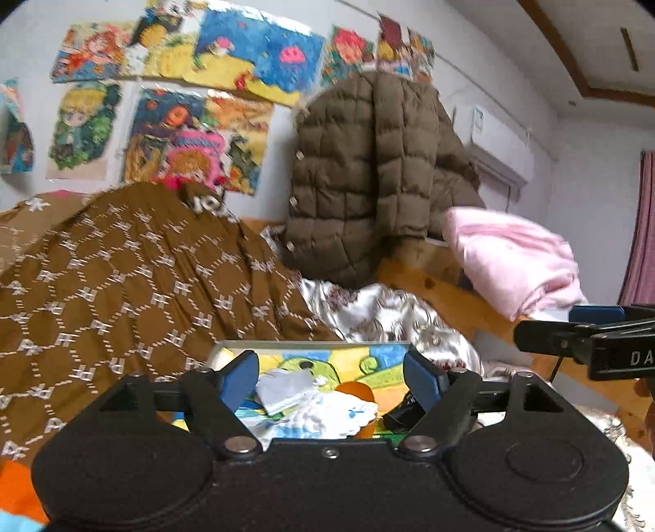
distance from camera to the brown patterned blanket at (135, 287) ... 495 mm
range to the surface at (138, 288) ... 498 mm
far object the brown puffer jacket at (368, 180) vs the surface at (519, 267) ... The brown puffer jacket at (368, 180)
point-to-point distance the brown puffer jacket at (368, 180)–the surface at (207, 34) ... 869 mm
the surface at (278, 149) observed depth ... 1107 mm
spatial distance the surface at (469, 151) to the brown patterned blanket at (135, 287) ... 1654 mm
